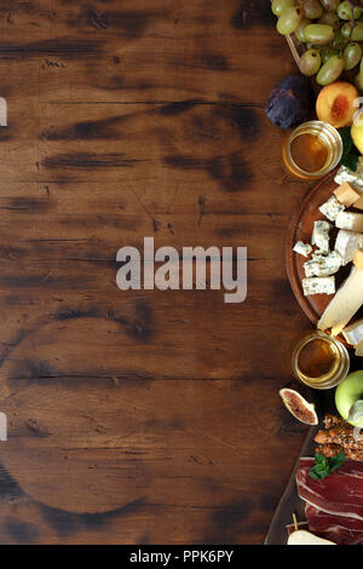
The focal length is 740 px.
Compute the norm of the vector from the apricot seen at (336, 104) to the green herb sprig seen at (326, 466). Measure in centimeters. Roughly is fine. Return JSON. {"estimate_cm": 40}
How long is the halved fig in actual size? Measure in centimeters. Roughly is fine. Return JSON. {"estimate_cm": 6}
What is the longest dimension of the green herb sprig seen at (326, 466)? Measure in centimeters. Roughly is fine. Return JSON. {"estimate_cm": 5}
For a two-finger grasp, how wide is the glass jar of honey seen at (312, 150)? Measure in centimeters. Roughly is fine. Return JSON. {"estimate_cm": 7}
What's the actual width across the apricot seen at (336, 104)? Measure in centimeters. Roughly is fine. Return JSON. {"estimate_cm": 5}
